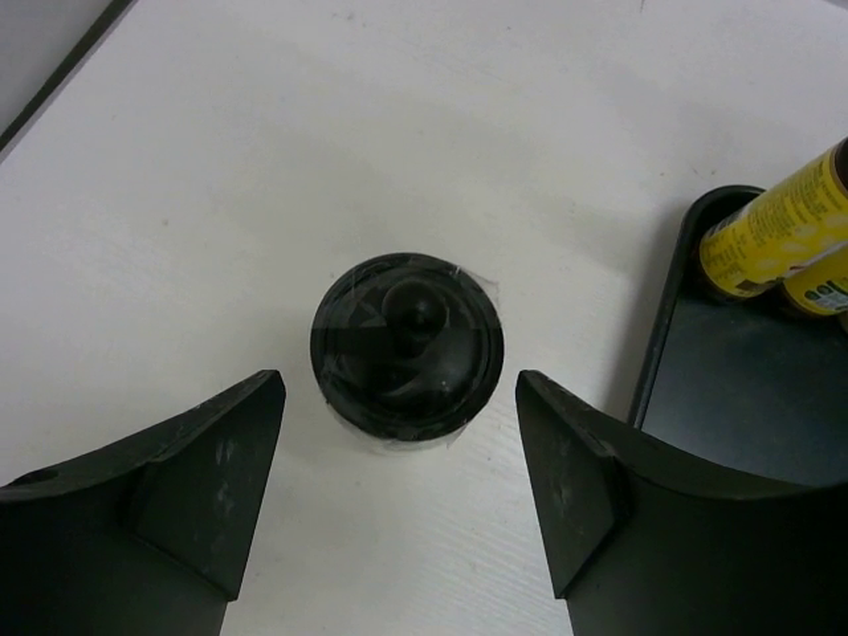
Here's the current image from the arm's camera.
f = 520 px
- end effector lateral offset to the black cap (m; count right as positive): +0.003
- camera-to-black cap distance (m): 0.135
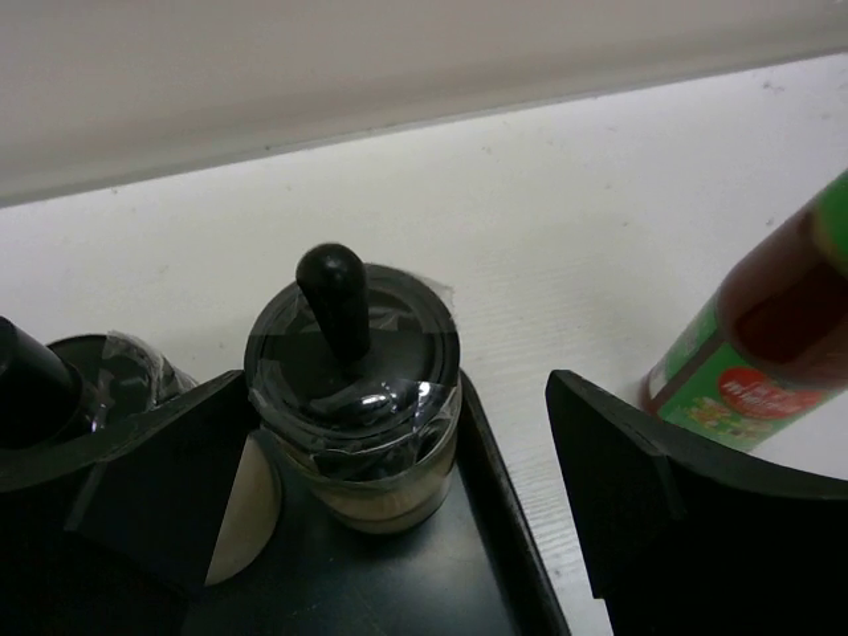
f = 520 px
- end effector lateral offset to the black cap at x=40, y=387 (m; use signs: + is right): -0.081
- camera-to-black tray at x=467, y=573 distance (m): 0.213
